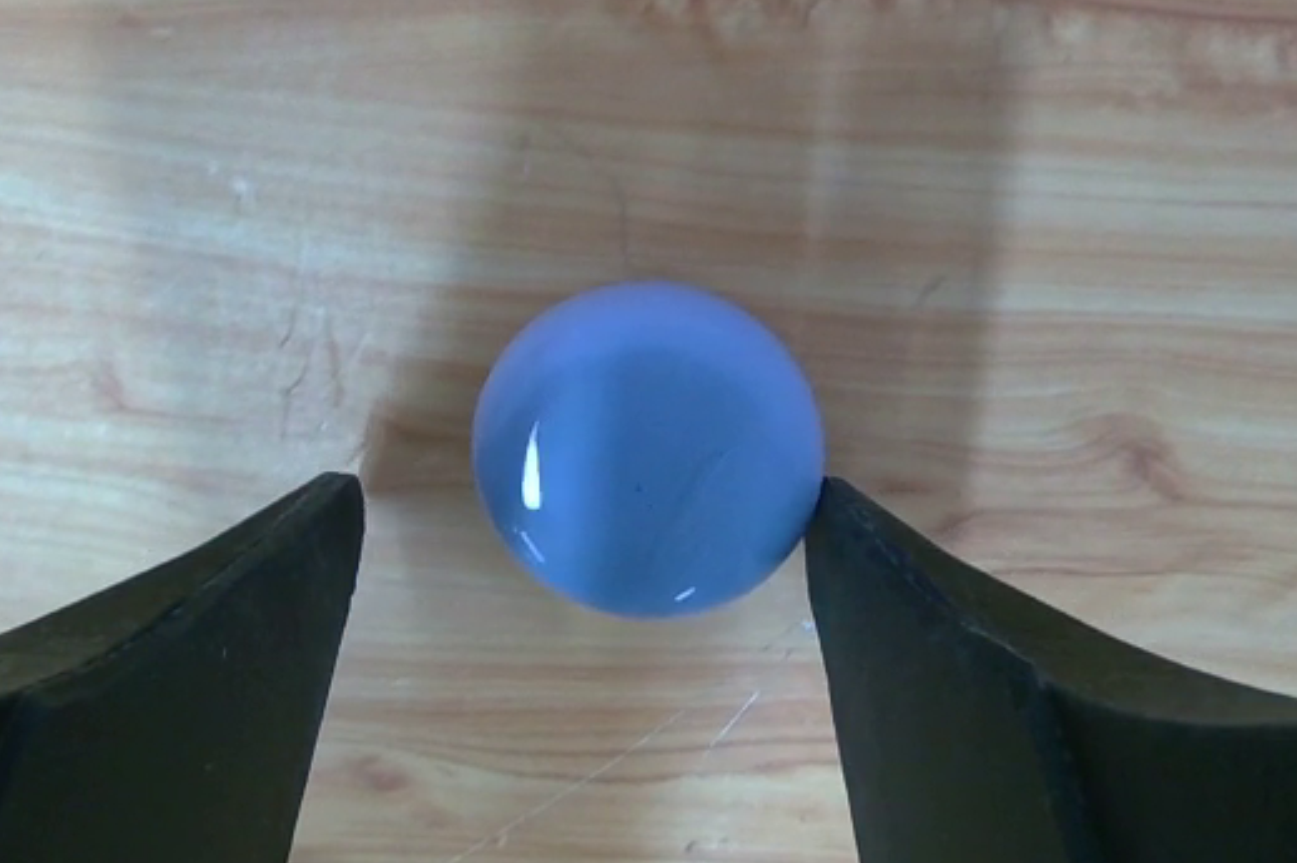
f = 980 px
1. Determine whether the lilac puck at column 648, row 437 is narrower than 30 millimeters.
nope
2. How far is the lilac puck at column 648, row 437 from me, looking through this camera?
128 millimeters
